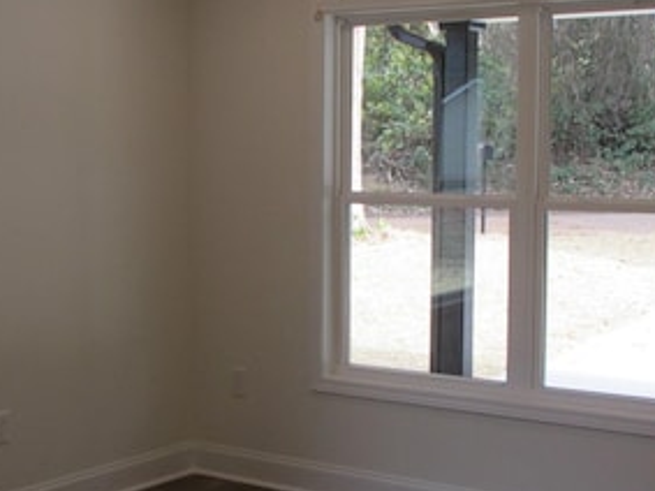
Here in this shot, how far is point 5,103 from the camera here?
4725 millimetres

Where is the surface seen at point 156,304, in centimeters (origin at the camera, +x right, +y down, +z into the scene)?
(-78, 27, 549)

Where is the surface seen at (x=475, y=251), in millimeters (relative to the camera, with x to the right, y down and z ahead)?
(607, 25, 5025)

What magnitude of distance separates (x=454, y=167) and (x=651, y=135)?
82cm

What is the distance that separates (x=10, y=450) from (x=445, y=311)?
188 cm

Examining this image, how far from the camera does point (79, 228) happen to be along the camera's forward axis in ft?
16.7

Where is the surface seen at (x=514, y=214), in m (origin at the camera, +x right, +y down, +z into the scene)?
(0.74, -0.12, 4.87)

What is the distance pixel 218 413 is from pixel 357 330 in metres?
0.80

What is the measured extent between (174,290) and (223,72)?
102 centimetres

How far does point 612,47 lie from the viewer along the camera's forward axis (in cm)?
468

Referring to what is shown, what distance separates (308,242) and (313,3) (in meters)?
1.02

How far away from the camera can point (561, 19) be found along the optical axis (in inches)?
188

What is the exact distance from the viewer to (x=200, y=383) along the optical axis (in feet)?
18.6

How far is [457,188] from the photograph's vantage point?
5060 millimetres

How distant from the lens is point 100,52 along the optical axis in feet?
16.8

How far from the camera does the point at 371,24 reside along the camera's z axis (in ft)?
17.1

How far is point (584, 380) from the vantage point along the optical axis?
481cm

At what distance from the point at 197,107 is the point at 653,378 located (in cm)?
235
